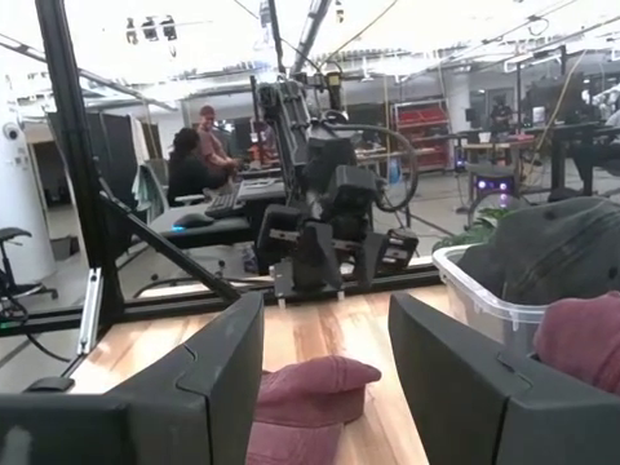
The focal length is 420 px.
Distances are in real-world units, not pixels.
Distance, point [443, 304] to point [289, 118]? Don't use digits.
Three hundred eighty-seven millimetres.

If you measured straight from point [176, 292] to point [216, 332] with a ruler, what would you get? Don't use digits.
Seven hundred eighty-seven millimetres.

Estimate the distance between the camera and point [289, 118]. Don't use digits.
Six hundred seventy millimetres.

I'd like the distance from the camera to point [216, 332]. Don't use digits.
Seventy-nine millimetres.

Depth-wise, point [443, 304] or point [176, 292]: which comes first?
Point [443, 304].

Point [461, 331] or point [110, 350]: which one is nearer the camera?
Point [461, 331].

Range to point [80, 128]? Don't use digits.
Six hundred fifty-nine millimetres.

